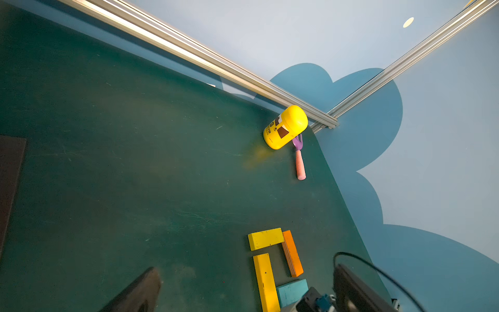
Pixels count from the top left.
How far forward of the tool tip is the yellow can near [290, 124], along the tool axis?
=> 37.2 cm
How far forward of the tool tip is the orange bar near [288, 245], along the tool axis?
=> 19.9 cm
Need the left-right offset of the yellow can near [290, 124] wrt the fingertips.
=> right by 10.9 cm
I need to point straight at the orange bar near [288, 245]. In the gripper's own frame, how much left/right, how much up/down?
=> right by 9.0 cm; down by 22.2 cm
